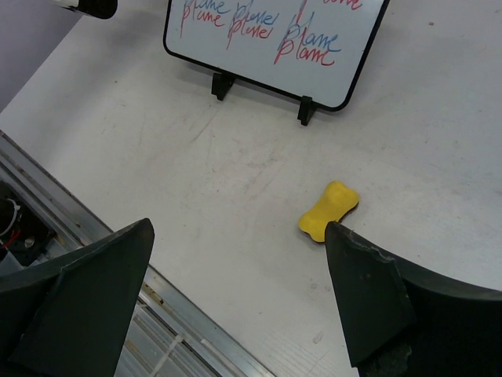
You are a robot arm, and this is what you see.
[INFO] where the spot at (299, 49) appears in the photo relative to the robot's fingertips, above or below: above
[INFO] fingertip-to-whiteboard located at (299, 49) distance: 32 cm
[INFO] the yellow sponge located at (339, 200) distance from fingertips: 22 cm
